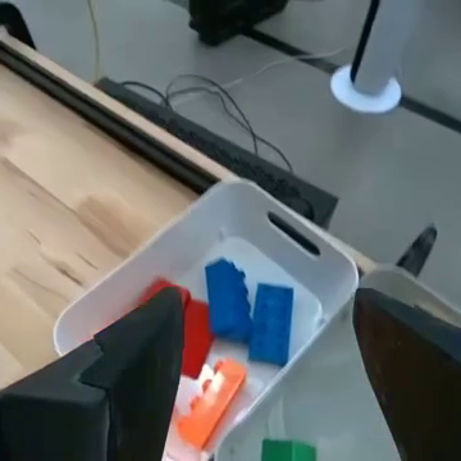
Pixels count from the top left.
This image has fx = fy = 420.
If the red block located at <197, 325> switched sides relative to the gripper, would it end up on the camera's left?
no

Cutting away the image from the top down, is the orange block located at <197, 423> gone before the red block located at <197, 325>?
no

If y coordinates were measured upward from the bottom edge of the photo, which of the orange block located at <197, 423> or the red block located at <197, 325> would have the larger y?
the red block

